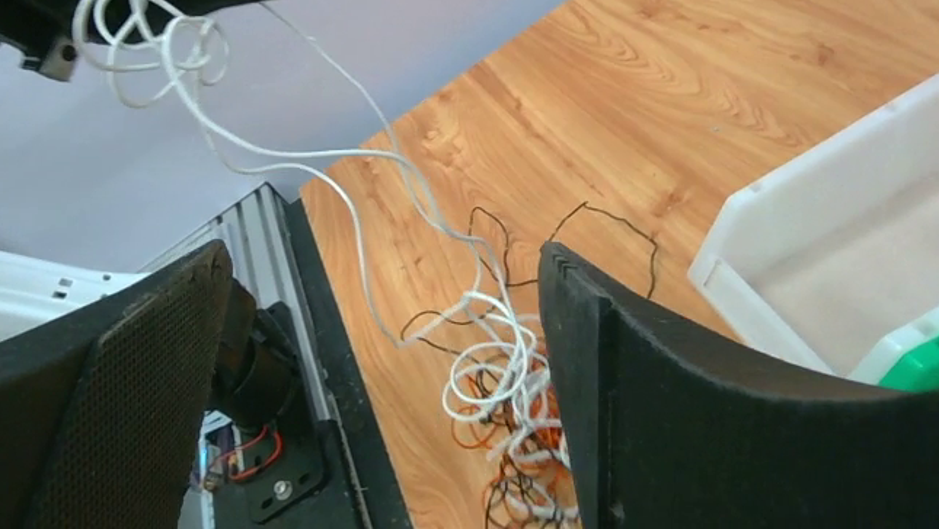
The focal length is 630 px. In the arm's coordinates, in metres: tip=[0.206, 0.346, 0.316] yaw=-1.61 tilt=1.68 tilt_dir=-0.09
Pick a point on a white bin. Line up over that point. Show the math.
White bin: pixel (885, 222)
Going straight down, the gripper lands: below the picture
Offset right in the picture ≈ 0.199 m
Offset up in the picture ≈ 0.178 m
Picture right, in the arm's axes = (cos(yaw), sin(yaw)) = (cos(-1.61), sin(-1.61)) = (-0.039, -0.999)
Picture up, in the arm's axes = (-sin(yaw), cos(yaw)) = (0.999, -0.039)
Move = offset right × picture right + offset up × picture up = 0.199 × (-0.039, -0.999) + 0.178 × (0.999, -0.039) = (0.170, -0.206) m
New position = tip + move = (0.206, 0.346) + (0.170, -0.206) = (0.376, 0.140) m
Distance to move = √(0.170² + (-0.206)²) = 0.267 m
Lined up already (within 0.02 m)? 0.267 ≥ 0.02, so no
